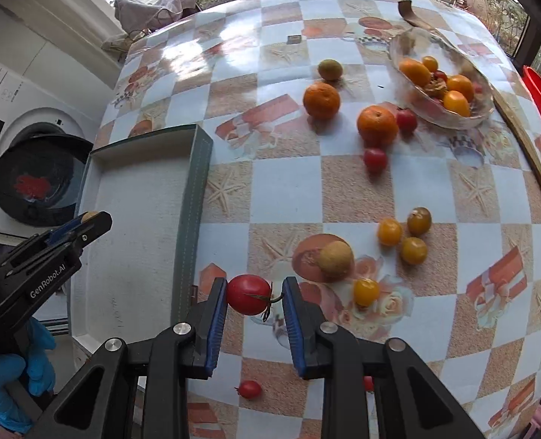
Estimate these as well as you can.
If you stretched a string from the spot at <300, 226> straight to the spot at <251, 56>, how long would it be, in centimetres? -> 24.1
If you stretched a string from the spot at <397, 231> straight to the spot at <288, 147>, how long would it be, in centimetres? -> 12.7
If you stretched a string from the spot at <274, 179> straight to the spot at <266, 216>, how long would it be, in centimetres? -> 3.5
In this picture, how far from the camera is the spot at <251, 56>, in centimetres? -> 25.9
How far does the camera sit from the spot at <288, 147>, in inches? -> 8.6
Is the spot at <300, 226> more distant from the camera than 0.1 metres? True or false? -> True.
